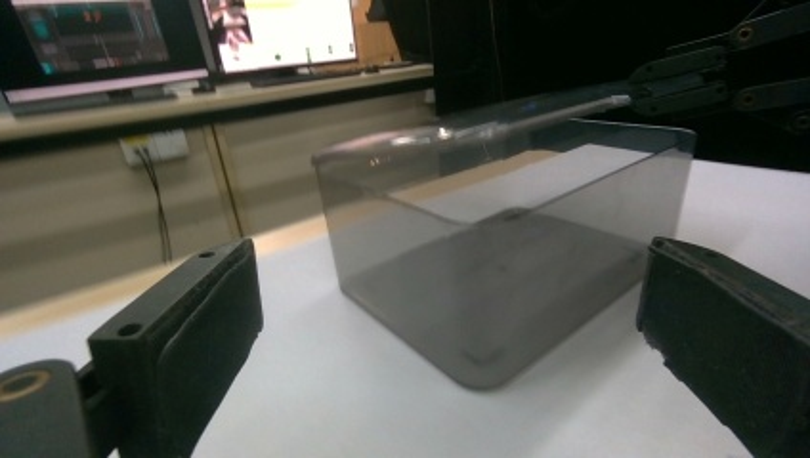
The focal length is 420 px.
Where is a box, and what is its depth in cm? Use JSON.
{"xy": [507, 258], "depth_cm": 19.1}
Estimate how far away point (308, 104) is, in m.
1.140
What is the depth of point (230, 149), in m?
1.386
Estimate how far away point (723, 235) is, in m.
0.352
